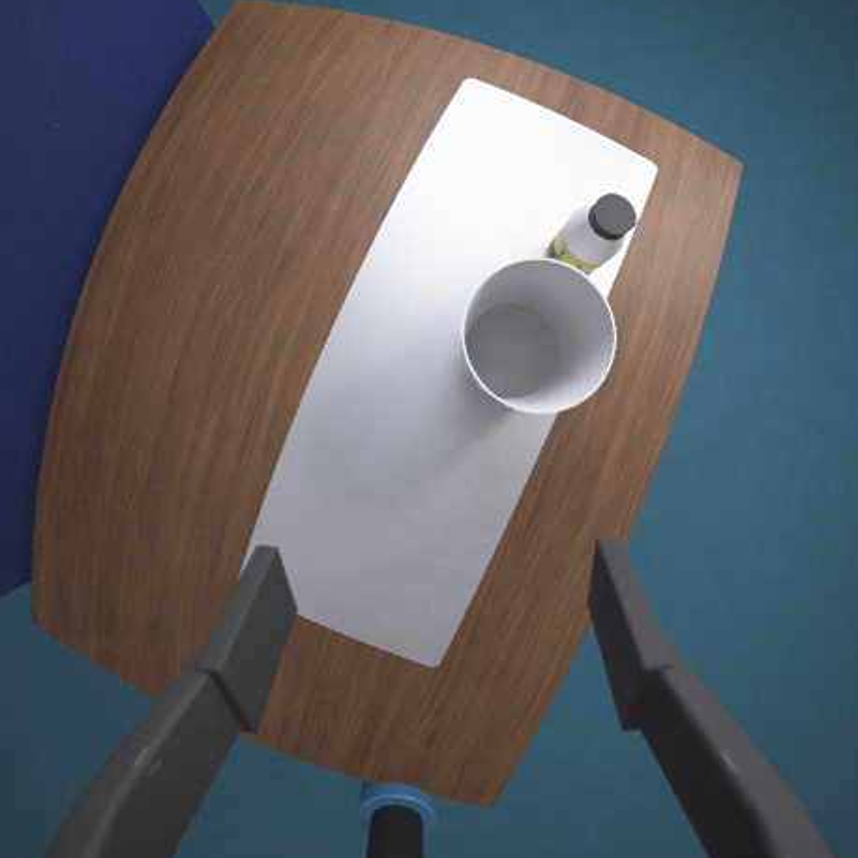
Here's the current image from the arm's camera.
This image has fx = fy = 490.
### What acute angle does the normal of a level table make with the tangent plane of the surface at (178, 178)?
90°

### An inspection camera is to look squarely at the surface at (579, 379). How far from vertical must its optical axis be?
87°

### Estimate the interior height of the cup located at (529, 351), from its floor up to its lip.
12cm

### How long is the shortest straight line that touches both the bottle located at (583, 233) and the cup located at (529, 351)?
3cm

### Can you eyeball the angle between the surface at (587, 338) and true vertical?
3°

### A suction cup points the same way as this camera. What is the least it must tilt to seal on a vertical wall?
86°

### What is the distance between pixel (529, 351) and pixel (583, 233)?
13cm

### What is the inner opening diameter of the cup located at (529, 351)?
9cm

